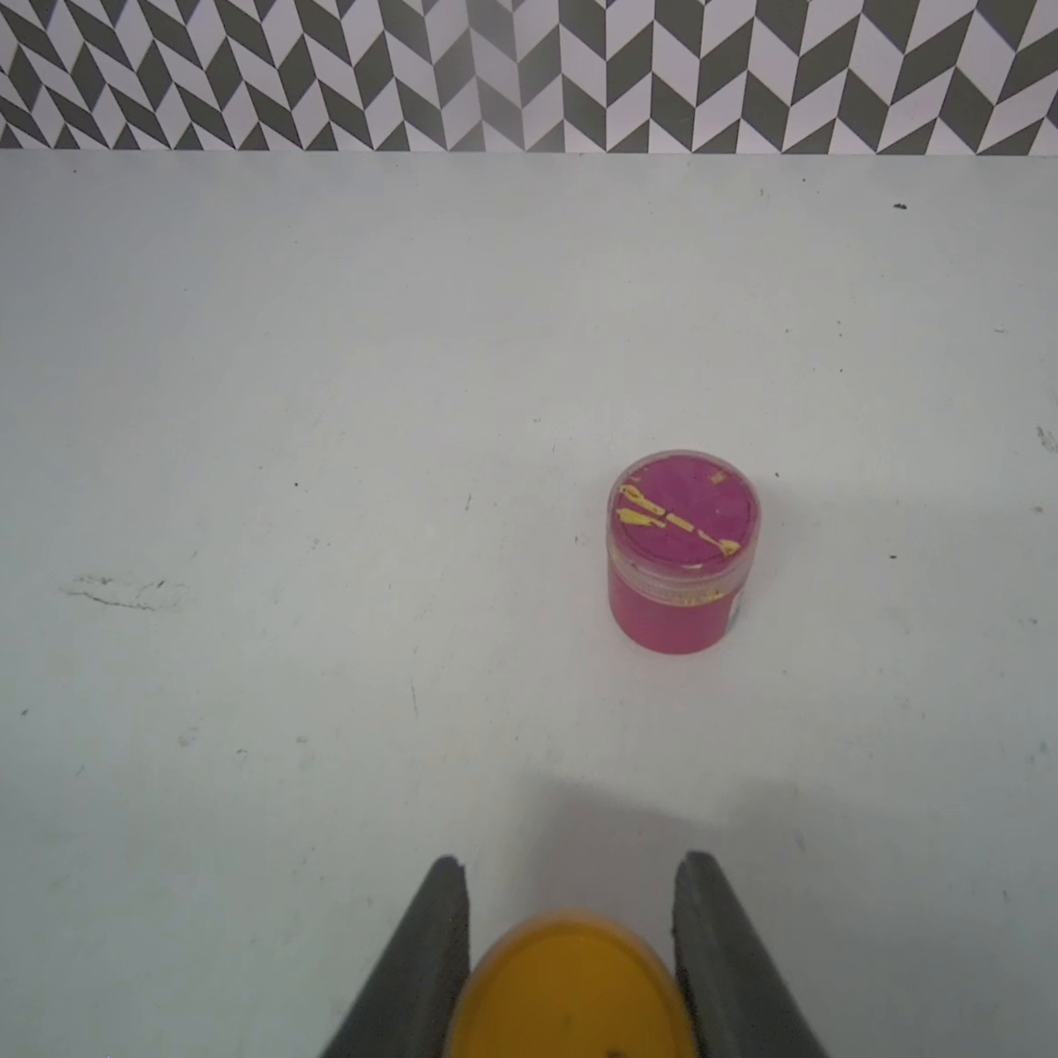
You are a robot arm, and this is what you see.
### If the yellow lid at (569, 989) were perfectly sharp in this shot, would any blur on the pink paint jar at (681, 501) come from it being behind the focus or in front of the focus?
behind the focus

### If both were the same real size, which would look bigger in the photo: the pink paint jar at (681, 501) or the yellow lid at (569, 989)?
the yellow lid

